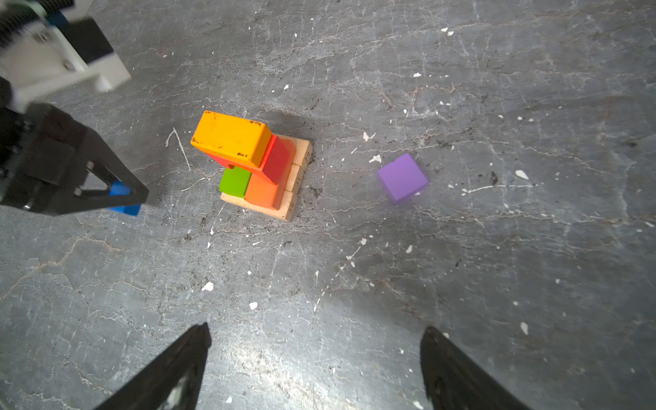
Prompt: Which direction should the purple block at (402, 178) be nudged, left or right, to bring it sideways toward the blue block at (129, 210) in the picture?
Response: left

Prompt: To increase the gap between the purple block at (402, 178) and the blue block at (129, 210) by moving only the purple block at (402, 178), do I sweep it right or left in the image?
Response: right

